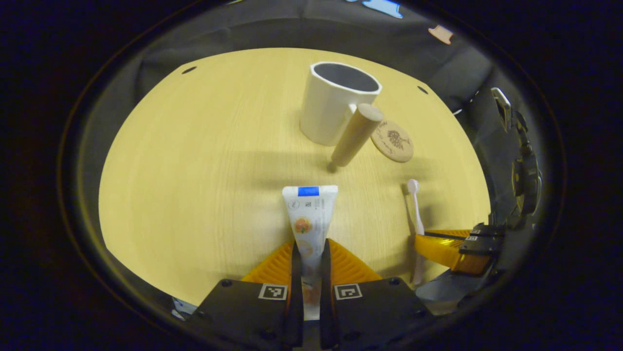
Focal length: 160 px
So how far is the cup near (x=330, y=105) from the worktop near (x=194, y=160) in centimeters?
It's about 19.4 centimeters.
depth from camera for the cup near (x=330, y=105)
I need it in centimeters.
13.9 centimeters from the camera.
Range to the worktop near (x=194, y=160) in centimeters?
17.3 centimeters from the camera.
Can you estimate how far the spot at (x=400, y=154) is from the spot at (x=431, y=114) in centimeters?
Just about 29.9 centimeters.
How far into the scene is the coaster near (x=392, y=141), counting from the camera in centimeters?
About 23.4 centimeters from the camera.
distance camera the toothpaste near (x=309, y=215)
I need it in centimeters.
10.5 centimeters or so.
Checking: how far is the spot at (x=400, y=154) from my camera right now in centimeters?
It's roughly 22.7 centimeters from the lens.
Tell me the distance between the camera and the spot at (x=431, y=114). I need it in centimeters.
Estimated at 32.5 centimeters.
